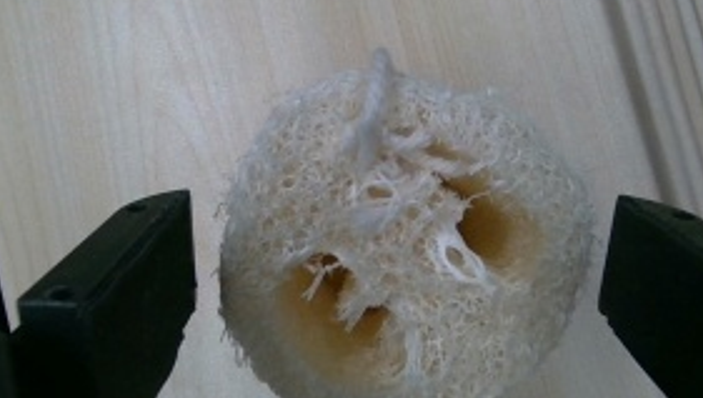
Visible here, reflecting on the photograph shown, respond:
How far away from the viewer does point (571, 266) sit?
0.093 metres

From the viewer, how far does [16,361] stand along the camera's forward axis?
0.204 feet

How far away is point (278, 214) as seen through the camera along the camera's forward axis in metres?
0.089

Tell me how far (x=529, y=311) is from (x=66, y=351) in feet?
0.222

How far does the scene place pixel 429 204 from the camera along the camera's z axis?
8.8 centimetres

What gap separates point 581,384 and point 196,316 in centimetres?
11.8

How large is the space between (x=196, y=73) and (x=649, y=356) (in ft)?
0.471

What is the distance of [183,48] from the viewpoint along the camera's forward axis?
0.563 ft

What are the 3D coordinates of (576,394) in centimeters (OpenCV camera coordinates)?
(6.6, 5.7, 16.1)

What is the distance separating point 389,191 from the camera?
3.46 inches

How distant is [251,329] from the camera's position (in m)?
0.092

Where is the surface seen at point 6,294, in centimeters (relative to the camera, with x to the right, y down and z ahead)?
(-11.5, 3.2, 17.8)

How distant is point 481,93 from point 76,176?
13.2 centimetres

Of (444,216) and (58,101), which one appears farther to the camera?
(58,101)

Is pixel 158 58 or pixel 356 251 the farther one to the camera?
pixel 158 58

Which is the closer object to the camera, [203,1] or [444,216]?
[444,216]

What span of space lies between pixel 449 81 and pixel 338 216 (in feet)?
0.297

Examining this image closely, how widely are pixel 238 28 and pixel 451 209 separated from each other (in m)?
0.111

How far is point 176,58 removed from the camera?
172 mm

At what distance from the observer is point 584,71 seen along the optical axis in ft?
0.525

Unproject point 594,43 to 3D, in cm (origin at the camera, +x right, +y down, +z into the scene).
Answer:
(7.2, -4.6, 16.0)
